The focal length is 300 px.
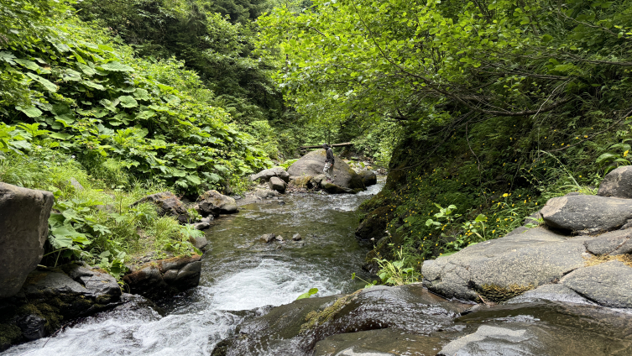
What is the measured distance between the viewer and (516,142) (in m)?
4.97

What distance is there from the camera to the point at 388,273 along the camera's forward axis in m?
4.30

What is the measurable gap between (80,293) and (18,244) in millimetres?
981

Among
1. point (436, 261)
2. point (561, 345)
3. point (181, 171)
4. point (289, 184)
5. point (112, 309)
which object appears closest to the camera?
point (561, 345)

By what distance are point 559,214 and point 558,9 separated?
2.11 meters

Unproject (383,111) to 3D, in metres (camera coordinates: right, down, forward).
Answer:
(1.19, -1.17, 5.27)

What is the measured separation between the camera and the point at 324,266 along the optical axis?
6.06m

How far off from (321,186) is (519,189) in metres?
10.4

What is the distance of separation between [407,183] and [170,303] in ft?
18.5

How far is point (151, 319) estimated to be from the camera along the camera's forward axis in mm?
3889

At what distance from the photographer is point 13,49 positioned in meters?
7.63

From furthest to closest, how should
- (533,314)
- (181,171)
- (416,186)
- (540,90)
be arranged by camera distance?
(181,171) → (416,186) → (540,90) → (533,314)

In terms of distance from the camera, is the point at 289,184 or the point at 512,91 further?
the point at 289,184

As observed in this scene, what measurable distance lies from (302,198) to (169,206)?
21.3ft

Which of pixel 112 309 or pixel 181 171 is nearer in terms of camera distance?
pixel 112 309

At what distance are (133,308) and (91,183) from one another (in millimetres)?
4162

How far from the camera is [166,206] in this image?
268 inches

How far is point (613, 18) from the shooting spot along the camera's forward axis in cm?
327

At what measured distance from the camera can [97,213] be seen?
4.82m

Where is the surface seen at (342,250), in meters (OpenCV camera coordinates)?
(0.62, 1.68, 6.96)

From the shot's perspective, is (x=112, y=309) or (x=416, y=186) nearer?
(x=112, y=309)

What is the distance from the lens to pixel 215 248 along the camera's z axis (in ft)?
22.5

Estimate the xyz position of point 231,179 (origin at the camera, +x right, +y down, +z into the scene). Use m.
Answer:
(-3.45, 0.05, 12.24)
